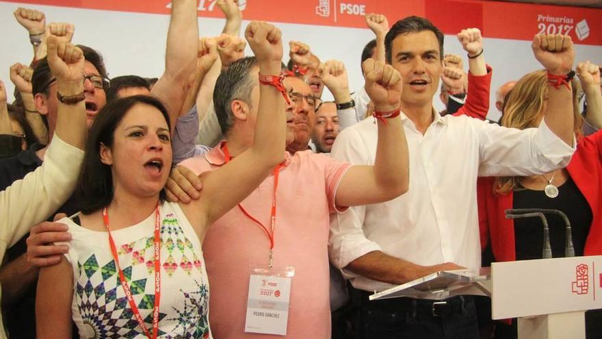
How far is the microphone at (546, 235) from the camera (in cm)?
174.5
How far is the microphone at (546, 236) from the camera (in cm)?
176.8
